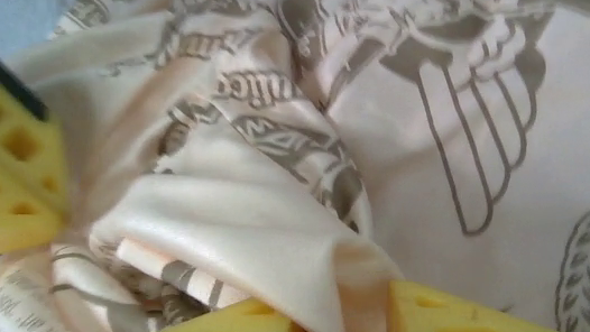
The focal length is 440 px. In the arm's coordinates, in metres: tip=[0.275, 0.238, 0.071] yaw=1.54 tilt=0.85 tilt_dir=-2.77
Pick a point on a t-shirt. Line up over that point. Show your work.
T-shirt: pixel (352, 284)
Going straight down, the gripper lands at: (347, 304)
Gap right in the image ≈ 0.002 m
Gap up in the image ≈ 0.004 m
Image right, in the arm's axes = (cos(yaw), sin(yaw)) = (cos(1.54), sin(1.54)) = (0.031, 1.000)
Image up, in the arm's axes = (-sin(yaw), cos(yaw)) = (-1.000, 0.031)
Move = gap right × image right + gap up × image up = 0.002 × (0.031, 1.000) + 0.004 × (-1.000, 0.031) = (-0.004, 0.002) m
New position = tip + move = (0.275, 0.238) + (-0.004, 0.002) = (0.271, 0.240) m
Length of the move = √((-0.004)² + 0.002²) = 0.004 m
Lined up before moving (within 0.02 m)? 0.004 < 0.02, so yes
